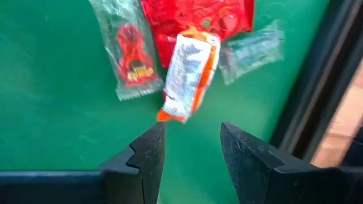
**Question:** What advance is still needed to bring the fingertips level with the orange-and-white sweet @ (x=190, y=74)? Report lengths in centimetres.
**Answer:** 5.2

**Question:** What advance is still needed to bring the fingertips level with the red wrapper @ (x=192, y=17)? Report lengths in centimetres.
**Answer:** 6.0

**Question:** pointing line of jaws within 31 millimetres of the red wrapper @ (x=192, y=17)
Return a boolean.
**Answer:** False

